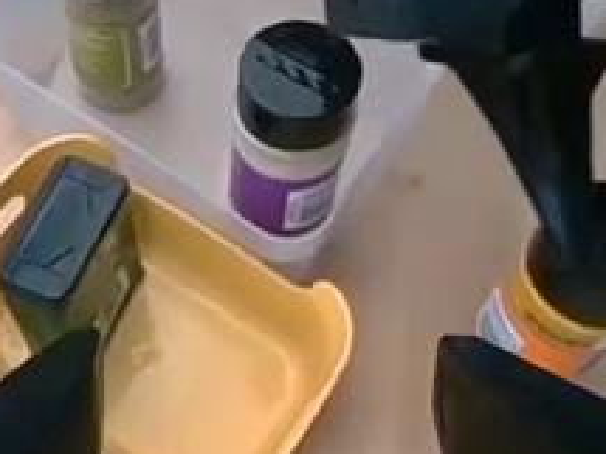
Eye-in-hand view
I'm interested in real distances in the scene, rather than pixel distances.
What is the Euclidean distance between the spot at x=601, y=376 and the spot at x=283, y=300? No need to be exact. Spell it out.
Six inches
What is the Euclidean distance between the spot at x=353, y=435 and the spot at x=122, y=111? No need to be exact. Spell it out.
Eight inches
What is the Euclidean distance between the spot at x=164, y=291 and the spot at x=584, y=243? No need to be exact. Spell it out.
Seven inches
